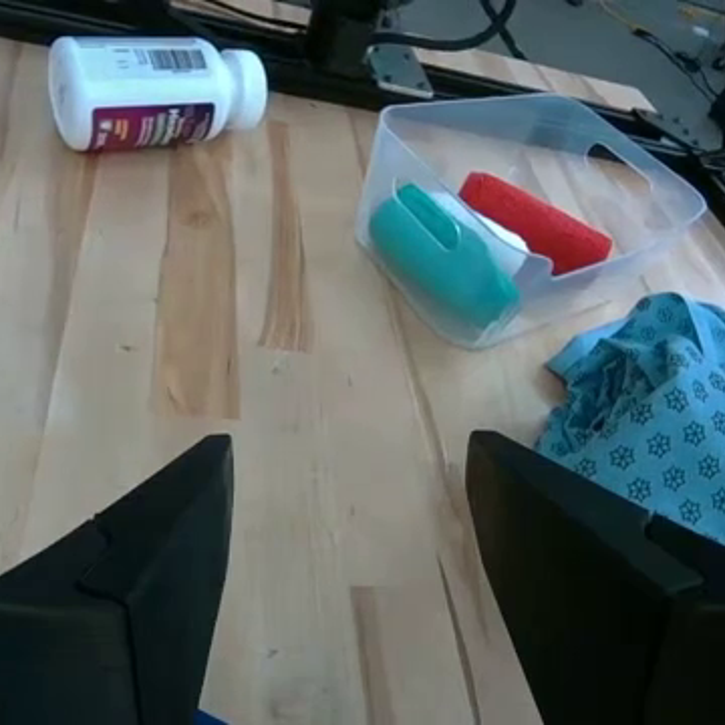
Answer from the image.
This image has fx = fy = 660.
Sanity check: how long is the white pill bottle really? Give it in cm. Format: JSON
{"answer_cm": 13.9}

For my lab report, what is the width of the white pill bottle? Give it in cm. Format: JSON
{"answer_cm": 6.4}

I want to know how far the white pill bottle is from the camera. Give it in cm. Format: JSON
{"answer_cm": 39.7}

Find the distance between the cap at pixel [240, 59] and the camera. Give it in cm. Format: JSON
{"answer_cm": 43.8}

